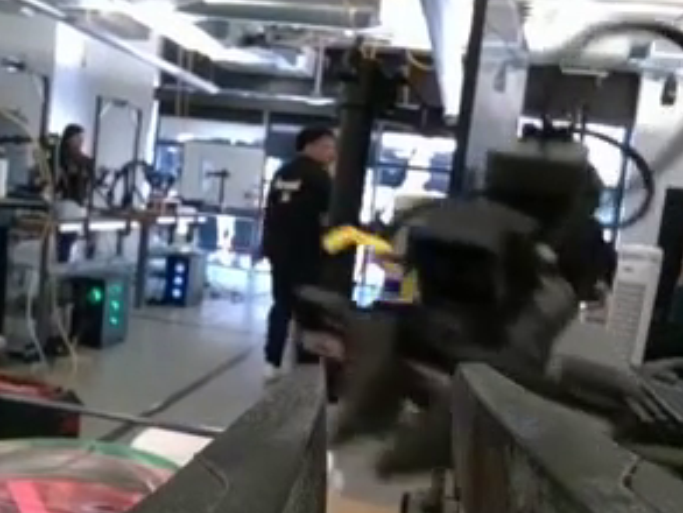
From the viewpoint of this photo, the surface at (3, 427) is 239.4 cm away.
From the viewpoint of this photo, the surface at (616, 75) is 502.1 cm away.
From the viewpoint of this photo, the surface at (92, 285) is 440.4 cm away.
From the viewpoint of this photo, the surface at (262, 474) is 7.2 cm away.
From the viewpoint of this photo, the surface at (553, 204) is 41.4 cm away.
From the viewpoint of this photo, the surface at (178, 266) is 518.6 cm away.
